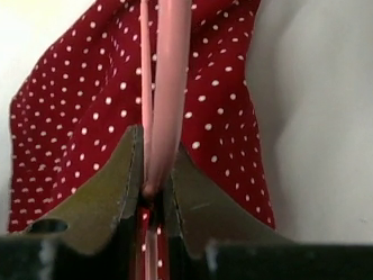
Question: Is the gap between the camera and the spot at (269, 116) smaller than 200 mm?
Answer: no

Question: Is the gap between the camera and the spot at (329, 72) smaller than 700 mm?
Answer: yes

Question: Is the gap between the camera and the spot at (275, 77) smaller than 570 mm?
Answer: yes

